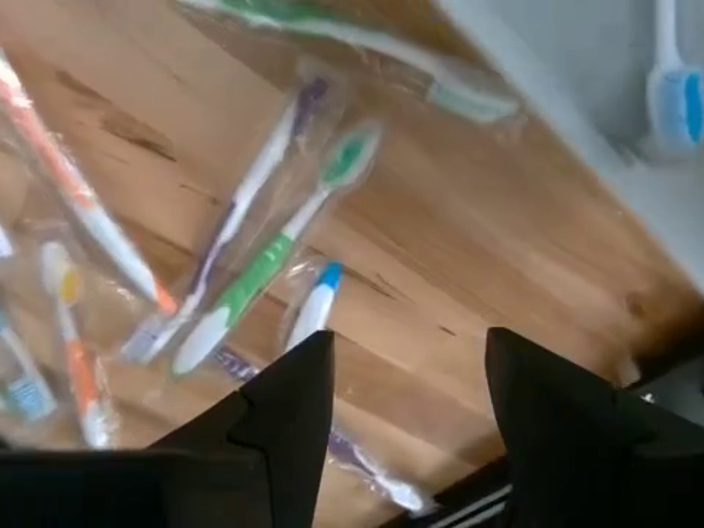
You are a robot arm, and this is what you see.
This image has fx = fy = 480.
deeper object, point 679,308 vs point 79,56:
point 679,308
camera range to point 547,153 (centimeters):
18.5
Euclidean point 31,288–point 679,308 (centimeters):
32.7
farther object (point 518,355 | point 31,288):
point 31,288
